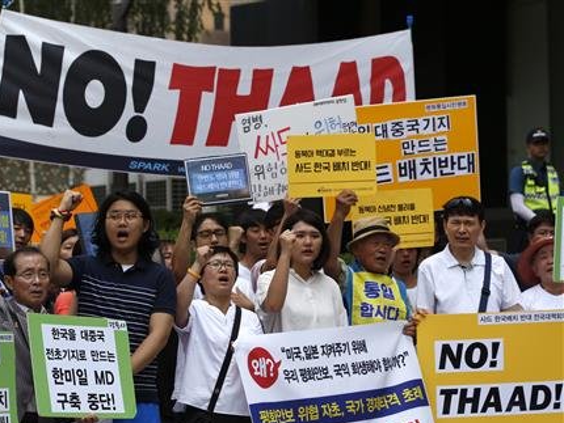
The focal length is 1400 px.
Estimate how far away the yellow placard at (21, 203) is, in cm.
1189.1
